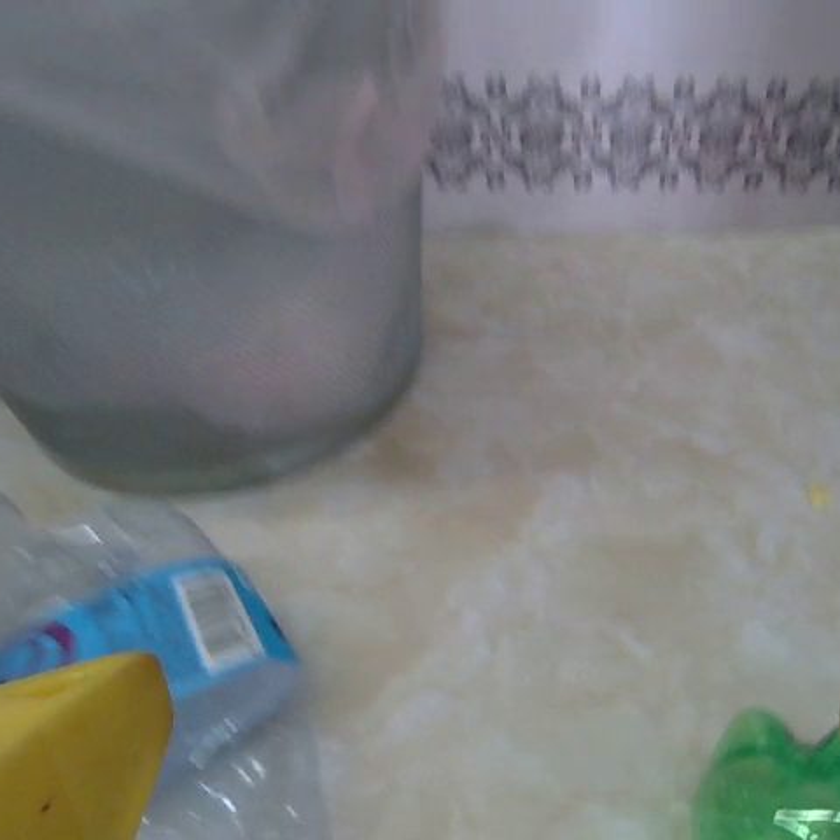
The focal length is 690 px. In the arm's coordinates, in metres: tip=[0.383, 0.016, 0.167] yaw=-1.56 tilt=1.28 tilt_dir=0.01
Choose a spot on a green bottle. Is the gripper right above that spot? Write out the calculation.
Green bottle: pixel (784, 788)
Going straight down, the gripper lands: below the image
Gap right in the image ≈ 0.072 m
Gap up in the image ≈ 0.023 m
Image right, in the arm's axes = (cos(yaw), sin(yaw)) = (cos(-1.56), sin(-1.56)) = (0.011, -1.000)
Image up, in the arm's axes = (-sin(yaw), cos(yaw)) = (1.000, 0.011)
Move = gap right × image right + gap up × image up = 0.072 × (0.011, -1.000) + 0.023 × (1.000, 0.011) = (0.024, -0.072) m
Target = tip + move = (0.383, 0.016) + (0.024, -0.072) = (0.407, -0.056) m
Distance to move = √(0.024² + (-0.072)²) = 0.076 m
Lined up (within 0.02 m)? 0.076 ≥ 0.02, so no
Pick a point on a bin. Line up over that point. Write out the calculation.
Bin: pixel (189, 263)
Going straight down, the gripper lands: below the image
Gap right in the image ≈ -0.108 m
Gap up in the image ≈ 0.167 m
Image right, in the arm's axes = (cos(yaw), sin(yaw)) = (cos(-1.56), sin(-1.56)) = (0.011, -1.000)
Image up, in the arm's axes = (-sin(yaw), cos(yaw)) = (1.000, 0.011)
Move = gap right × image right + gap up × image up = -0.108 × (0.011, -1.000) + 0.167 × (1.000, 0.011) = (0.166, 0.110) m
Target = tip + move = (0.383, 0.016) + (0.166, 0.110) = (0.549, 0.126) m
Distance to move = √(0.166² + 0.110²) = 0.199 m
Lined up before the move (within 0.02 m)? 0.199 ≥ 0.02, so no
